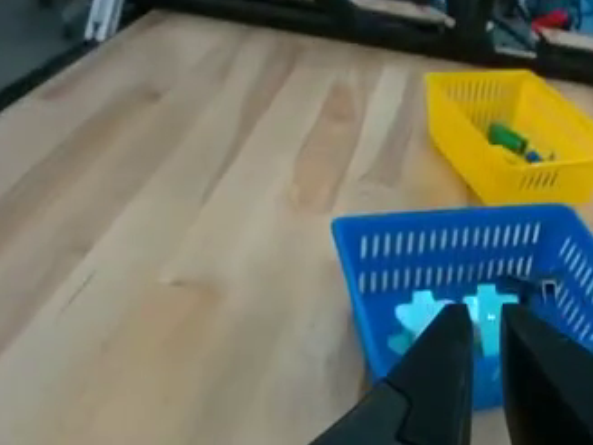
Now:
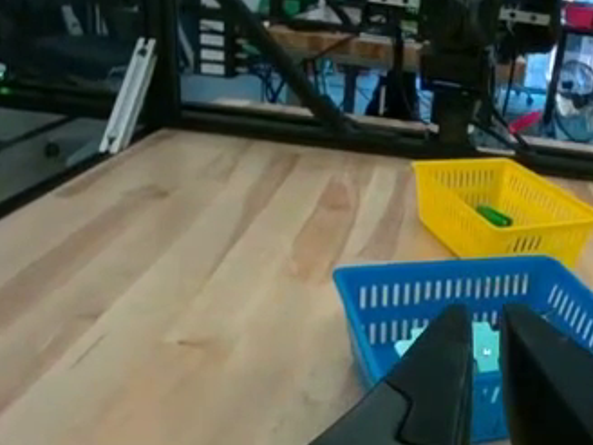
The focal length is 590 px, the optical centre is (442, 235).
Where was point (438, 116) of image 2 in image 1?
[454, 11]
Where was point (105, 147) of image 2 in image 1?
[91, 34]
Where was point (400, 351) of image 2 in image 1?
[401, 304]
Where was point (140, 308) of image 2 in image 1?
[132, 240]
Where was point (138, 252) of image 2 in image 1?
[129, 170]
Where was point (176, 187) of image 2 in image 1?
[169, 87]
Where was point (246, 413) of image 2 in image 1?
[243, 368]
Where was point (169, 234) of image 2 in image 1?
[161, 148]
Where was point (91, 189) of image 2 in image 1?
[77, 87]
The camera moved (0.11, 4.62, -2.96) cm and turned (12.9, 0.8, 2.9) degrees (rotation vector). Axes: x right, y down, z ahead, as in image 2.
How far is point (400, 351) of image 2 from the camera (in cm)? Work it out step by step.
Same point in image 1: (401, 304)
Lens distortion: small
Without the rotation = (401, 304) rotated by (-12.9, -0.8, -2.9) degrees = (397, 447)
Shift in y = 447 - 351 = 96 px
Pixels from centre = 447 - 235 = 212 px
Depth = (focal length · move down - pixels from centre · move ahead) / shift = (590 · 4.62 - 212 · (-2.96)) / 96 = (2725.8 - (-627.52)) / 96 = 3353.32 / 96 = 34.9 cm
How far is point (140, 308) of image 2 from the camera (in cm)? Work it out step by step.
Same point in image 1: (132, 240)
Lens distortion: small
Without the rotation = (132, 240) rotated by (-12.9, -0.8, -2.9) degrees = (116, 393)
Shift in y = 393 - 308 = 85 px
Pixels from centre = 393 - 235 = 158 px
Depth = (focal length · move down - pixels from centre · move ahead) / shift = (590 · 4.62 - 158 · (-2.96)) / 85 = (2725.8 - (-467.68)) / 85 = 3193.48 / 85 = 37.6 cm
